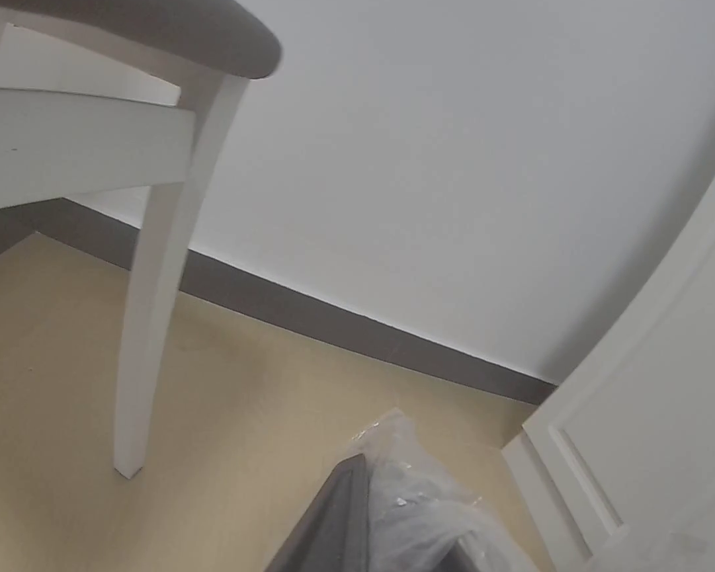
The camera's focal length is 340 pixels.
pixel (125, 229) depth value: 55 centimeters
pixel (230, 55) depth value: 12 centimeters
pixel (230, 471) depth value: 39 centimeters
pixel (451, 303) depth value: 72 centimeters
pixel (381, 220) depth value: 61 centimeters
pixel (167, 478) depth value: 34 centimeters
depth reading for pixel (572, 287): 75 centimeters
spatial distance pixel (451, 303) to pixel (572, 287): 32 centimeters
